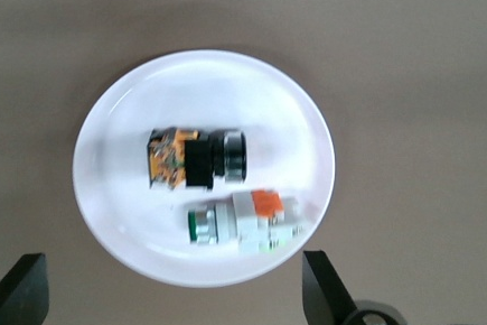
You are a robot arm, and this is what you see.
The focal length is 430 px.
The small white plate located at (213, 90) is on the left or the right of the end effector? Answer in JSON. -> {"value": "right"}
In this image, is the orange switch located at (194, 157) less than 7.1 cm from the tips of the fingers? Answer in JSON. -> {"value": false}
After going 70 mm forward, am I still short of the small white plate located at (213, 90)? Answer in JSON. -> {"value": true}
